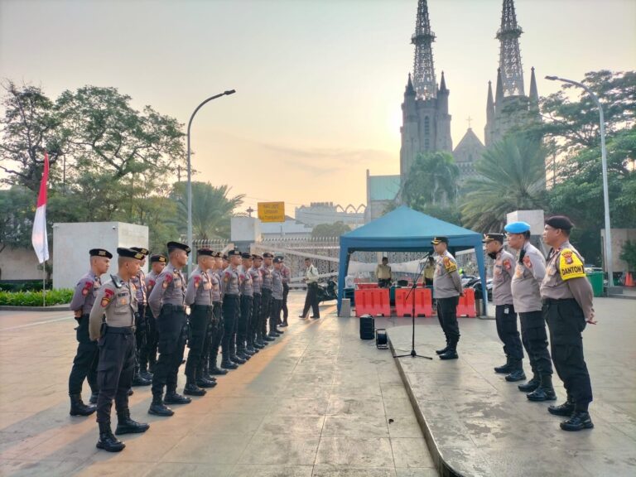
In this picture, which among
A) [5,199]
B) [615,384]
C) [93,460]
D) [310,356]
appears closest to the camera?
[93,460]

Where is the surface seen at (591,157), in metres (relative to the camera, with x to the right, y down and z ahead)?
(15.42, -4.55, 24.53)

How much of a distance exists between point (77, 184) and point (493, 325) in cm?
2258

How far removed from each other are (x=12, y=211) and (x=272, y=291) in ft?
70.2

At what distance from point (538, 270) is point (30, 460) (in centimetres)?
539

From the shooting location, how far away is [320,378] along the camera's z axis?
6336 mm

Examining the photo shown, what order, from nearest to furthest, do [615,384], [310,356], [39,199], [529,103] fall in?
[615,384], [310,356], [39,199], [529,103]

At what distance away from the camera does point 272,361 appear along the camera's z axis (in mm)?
7527

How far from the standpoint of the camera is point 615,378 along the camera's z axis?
18.8 feet

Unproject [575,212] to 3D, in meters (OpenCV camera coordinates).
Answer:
(15.97, -1.62, 26.95)

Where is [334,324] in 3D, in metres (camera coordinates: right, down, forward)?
(0.44, 2.32, 11.80)

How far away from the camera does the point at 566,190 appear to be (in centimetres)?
2486

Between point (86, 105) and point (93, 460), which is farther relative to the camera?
point (86, 105)

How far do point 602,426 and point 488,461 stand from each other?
1.46 m

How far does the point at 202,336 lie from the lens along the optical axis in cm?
563

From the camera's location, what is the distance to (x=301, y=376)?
645 centimetres

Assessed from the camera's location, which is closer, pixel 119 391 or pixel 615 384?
pixel 119 391

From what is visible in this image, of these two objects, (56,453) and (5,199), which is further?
(5,199)

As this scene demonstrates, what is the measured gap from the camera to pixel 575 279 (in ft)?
13.1

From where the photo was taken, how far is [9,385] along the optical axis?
6.24 metres

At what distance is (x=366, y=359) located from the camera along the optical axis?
24.6 ft

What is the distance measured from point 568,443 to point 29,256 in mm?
28905

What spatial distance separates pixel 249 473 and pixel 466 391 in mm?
2766
